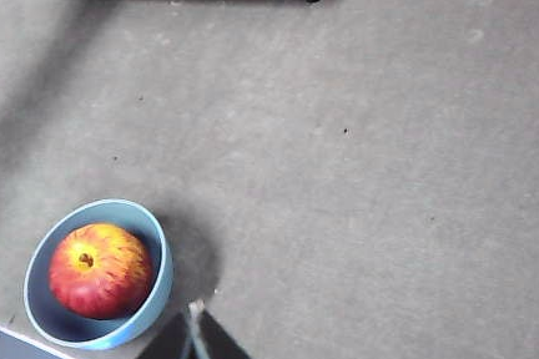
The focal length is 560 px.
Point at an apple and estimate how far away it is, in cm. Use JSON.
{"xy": [100, 267], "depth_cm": 40.9}
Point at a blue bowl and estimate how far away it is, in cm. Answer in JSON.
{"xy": [64, 327], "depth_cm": 43.2}
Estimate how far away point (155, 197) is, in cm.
50.5
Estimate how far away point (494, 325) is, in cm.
35.6
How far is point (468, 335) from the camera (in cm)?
35.9
